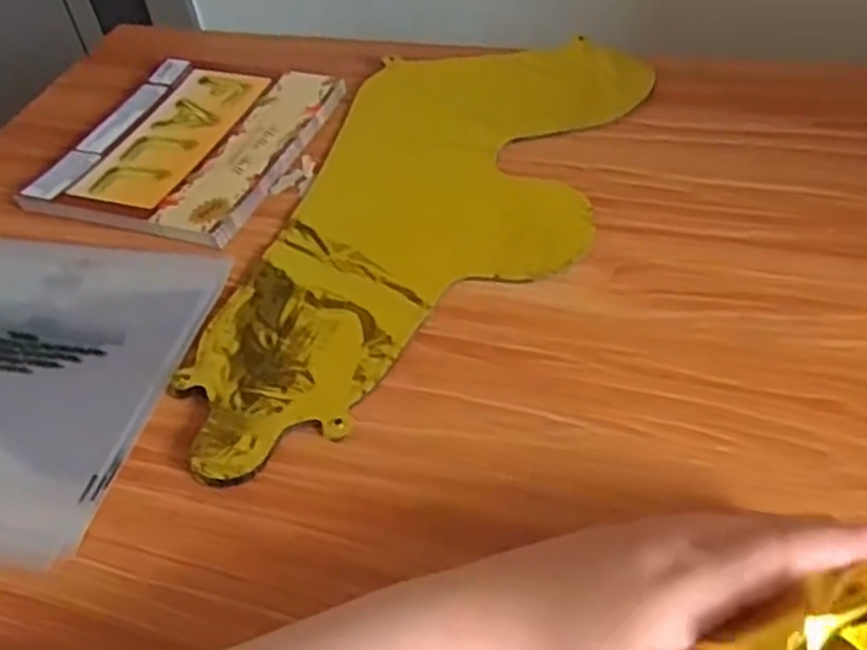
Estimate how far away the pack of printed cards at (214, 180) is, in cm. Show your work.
Endpoints: (17, 203), (343, 80)
Real span ≈ 25.3 cm
Apparent span = √((343 - 17)² + (203 - 80)²) = 348 px
Focal length ≈ 810 px
Depth = focal length · real span / apparent span = 810 · 25.3 / 348 = 58.9 cm
